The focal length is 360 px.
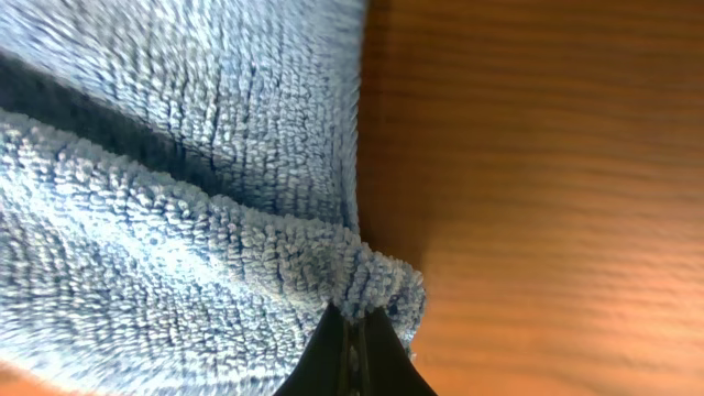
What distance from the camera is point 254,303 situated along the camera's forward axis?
0.099 meters

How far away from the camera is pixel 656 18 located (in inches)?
3.23

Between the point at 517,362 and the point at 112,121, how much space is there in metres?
0.144

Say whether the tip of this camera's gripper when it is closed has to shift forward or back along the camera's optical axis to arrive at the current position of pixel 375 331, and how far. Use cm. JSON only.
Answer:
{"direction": "back", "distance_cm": 2.0}

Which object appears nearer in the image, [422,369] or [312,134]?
[312,134]

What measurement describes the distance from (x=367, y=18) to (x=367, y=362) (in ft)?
0.241

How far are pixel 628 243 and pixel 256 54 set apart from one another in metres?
0.117

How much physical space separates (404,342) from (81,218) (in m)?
0.091

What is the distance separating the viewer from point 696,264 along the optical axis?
0.353 ft

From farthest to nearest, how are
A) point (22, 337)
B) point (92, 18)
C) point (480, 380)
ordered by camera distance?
point (480, 380) → point (22, 337) → point (92, 18)

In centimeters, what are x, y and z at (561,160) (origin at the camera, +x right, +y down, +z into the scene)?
(5.7, -1.0, 9.5)

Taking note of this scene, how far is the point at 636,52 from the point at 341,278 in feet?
0.298

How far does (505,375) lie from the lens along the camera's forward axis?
125mm

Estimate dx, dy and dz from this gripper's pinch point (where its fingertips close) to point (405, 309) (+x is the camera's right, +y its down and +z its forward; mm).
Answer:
(16, -4, 3)

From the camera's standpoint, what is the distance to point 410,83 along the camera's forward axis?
8.8cm

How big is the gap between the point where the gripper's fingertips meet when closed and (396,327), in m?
0.014

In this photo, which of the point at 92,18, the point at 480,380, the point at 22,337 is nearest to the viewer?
the point at 92,18

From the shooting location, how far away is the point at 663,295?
112 mm

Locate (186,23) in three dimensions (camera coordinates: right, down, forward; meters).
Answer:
(-0.037, -0.039, 0.080)

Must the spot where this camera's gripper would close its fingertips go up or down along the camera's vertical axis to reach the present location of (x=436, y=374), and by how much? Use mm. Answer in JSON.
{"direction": "down", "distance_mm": 28}

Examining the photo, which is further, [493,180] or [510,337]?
[510,337]

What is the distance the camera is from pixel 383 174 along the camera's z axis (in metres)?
0.097

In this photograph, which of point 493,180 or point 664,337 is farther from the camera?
point 664,337

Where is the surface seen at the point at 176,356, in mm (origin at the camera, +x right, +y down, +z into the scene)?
(-51, 48, 106)

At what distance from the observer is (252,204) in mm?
94

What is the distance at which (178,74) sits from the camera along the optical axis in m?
0.083

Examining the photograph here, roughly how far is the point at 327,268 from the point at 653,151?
9.3cm
